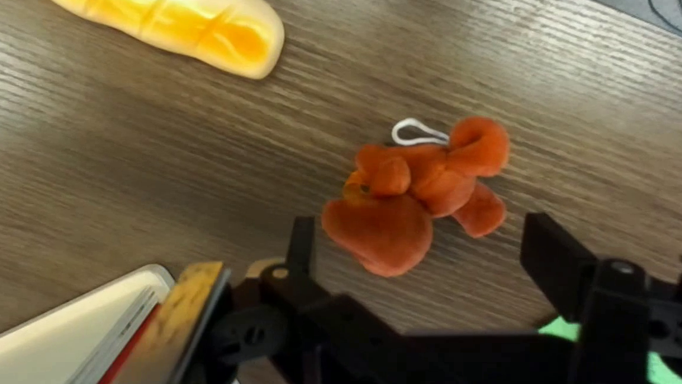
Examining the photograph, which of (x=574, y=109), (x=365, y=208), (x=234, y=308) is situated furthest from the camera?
(x=574, y=109)

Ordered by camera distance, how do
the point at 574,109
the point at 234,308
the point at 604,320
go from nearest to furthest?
the point at 604,320, the point at 234,308, the point at 574,109

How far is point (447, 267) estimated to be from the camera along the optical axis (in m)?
0.221

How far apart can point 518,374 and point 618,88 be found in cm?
16.6

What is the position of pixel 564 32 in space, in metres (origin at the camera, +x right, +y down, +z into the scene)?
(0.099, -0.071, 0.190)

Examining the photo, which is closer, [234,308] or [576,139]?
[234,308]

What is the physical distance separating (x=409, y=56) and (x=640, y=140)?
0.379 feet

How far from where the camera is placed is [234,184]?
214 millimetres

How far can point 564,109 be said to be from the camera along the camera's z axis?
7.80 inches

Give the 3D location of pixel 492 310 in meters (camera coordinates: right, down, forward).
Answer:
(0.079, 0.062, 0.226)

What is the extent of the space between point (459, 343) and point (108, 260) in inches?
7.78

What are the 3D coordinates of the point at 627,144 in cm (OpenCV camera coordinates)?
(13.4, -2.2, 20.1)

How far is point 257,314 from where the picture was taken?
0.104 m

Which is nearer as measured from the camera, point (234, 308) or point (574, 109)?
point (234, 308)

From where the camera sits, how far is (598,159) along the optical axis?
20.3 centimetres

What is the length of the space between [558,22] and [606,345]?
15.7cm

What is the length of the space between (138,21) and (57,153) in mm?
85

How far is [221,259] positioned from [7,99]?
0.124 metres

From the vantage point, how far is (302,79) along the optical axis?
0.653ft

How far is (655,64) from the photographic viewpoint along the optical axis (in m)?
0.192

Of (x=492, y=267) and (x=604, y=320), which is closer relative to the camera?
(x=604, y=320)

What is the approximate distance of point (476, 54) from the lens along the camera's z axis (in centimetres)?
19.3

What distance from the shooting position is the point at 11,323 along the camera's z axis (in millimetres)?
239
